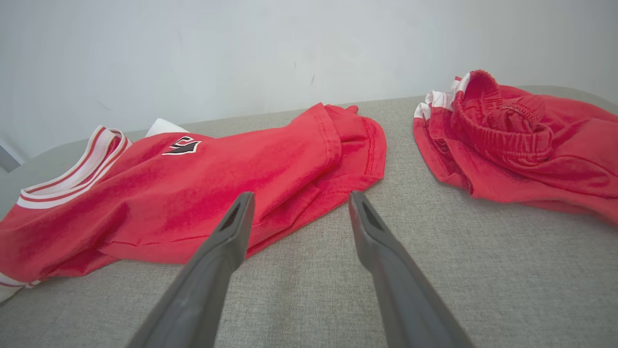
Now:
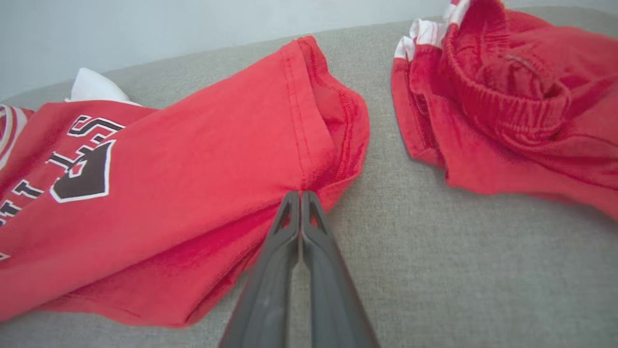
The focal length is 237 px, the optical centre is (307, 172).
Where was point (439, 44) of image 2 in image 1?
[449, 107]
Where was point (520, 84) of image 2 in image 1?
[515, 124]
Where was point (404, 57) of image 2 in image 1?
[422, 117]
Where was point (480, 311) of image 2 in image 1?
[517, 291]
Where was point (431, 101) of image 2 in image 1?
[449, 142]
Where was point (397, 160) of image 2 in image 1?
[429, 185]
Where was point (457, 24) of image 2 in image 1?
[463, 91]
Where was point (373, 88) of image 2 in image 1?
[400, 138]
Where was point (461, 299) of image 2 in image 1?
[500, 283]
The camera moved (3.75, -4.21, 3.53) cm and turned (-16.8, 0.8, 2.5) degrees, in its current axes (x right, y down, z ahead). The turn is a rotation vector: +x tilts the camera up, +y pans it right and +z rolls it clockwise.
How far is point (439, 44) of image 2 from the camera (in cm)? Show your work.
In image 1: (449, 107)
Lens distortion: small
Without the rotation = (449, 107) rotated by (16.8, -0.8, -2.5) degrees = (459, 17)
Shift in y = 17 - 44 = -27 px
Pixels from centre = 17 - 172 = -155 px
Depth = (focal length * move down - pixels from centre * move ahead) / shift = (237 * (-4.21) - (-155) * 3.53) / (-27) = (-997.77 - (-547.15)) / (-27) = -450.62 / (-27) = 16.7 cm
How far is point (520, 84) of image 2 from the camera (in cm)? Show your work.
In image 1: (515, 124)
Lens distortion: too large to triangulate
Estimated depth: about 10.7 cm
